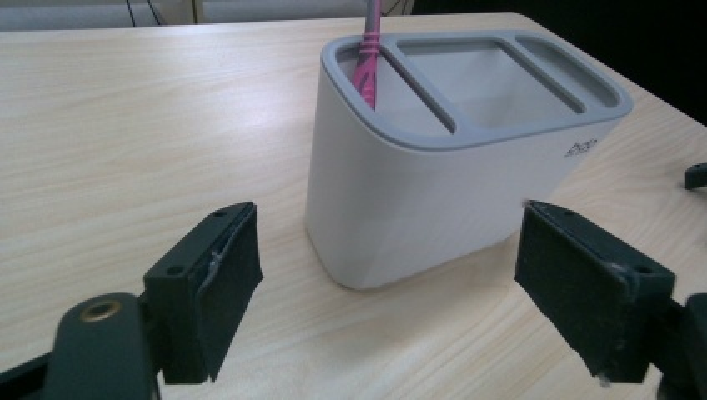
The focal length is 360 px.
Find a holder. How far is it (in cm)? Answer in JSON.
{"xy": [434, 182], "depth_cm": 13.7}
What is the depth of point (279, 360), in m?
0.174
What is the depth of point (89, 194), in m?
0.213
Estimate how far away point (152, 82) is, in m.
0.293
